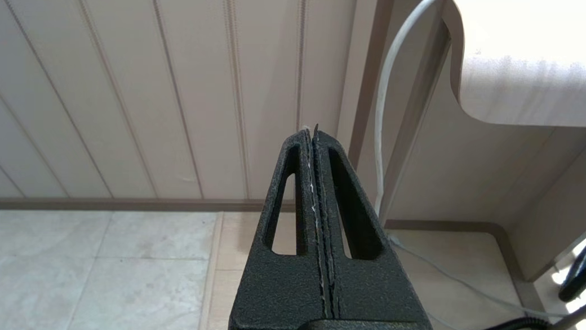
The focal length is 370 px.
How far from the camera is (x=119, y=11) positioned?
1.909 feet

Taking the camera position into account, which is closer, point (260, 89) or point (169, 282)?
point (260, 89)

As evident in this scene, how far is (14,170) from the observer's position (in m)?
0.847

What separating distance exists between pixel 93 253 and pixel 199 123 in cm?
42.5

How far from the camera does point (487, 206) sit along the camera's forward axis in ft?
2.995

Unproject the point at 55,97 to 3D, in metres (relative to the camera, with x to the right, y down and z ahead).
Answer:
(-0.468, -0.132, 0.699)

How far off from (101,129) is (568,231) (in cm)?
98.8

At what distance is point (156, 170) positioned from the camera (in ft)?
2.834

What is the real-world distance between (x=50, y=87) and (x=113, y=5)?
234mm

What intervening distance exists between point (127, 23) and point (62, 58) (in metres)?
0.150

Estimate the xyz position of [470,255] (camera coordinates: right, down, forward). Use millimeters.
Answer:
(428, 219, 908)

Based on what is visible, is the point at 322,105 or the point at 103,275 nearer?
the point at 322,105

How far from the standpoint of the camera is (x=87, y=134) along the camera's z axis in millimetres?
772

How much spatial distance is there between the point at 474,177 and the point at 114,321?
842 mm

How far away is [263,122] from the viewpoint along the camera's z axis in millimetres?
767

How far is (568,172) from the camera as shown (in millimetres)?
768

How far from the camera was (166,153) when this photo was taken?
2.702 feet

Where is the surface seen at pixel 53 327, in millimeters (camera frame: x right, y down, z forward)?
(-509, 344, 764)

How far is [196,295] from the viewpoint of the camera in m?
0.815

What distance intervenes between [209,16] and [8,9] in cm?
32.7
